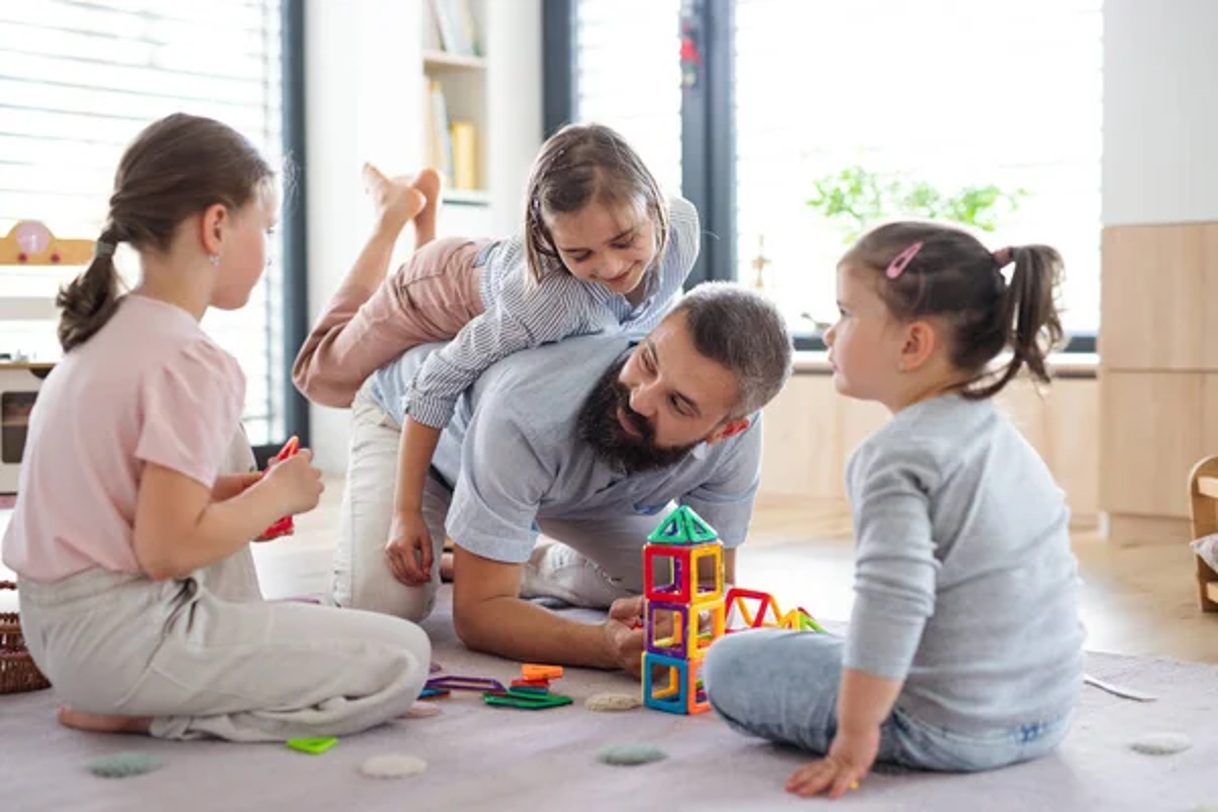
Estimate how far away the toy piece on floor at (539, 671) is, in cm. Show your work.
Endpoints: (520, 672), (563, 672)
True size: about 5.5 cm
Size in pixels = 563 - 520 = 43 px
Focal length: about 1580 px
Distance = focal length * true size / size in pixels = 1580 * 5.5 / 43 = 202.1 cm
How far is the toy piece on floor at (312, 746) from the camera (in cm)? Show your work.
Endpoints: (285, 745), (338, 742)
True size: about 5.6 cm
Size in pixels = sqrt((338 - 285)^2 + (745 - 742)^2) = 53 px
Distance = focal length * true size / size in pixels = 1580 * 5.6 / 53 = 166.9 cm
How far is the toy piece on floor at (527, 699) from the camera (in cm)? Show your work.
Endpoints: (482, 699), (572, 699)
True size: about 10.8 cm
Size in pixels = 572 - 482 = 90 px
Distance = focal length * true size / size in pixels = 1580 * 10.8 / 90 = 189.6 cm
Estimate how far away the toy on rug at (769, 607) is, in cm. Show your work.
Endpoints: (726, 630), (826, 629)
True size: about 11.9 cm
Size in pixels = sqrt((826 - 726)^2 + (630 - 629)^2) = 100 px
Distance = focal length * true size / size in pixels = 1580 * 11.9 / 100 = 188.0 cm
